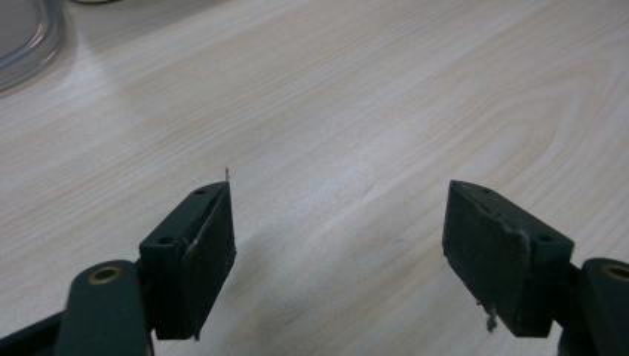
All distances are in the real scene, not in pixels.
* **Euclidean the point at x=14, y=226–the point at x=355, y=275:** 4.9 in
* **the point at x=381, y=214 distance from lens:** 4.9 in
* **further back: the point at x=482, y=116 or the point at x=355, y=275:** the point at x=482, y=116
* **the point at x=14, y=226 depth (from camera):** 4.6 in
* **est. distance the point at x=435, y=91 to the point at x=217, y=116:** 4.1 in
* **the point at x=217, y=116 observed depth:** 5.6 in
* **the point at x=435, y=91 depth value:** 6.1 in
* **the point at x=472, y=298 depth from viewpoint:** 4.4 in
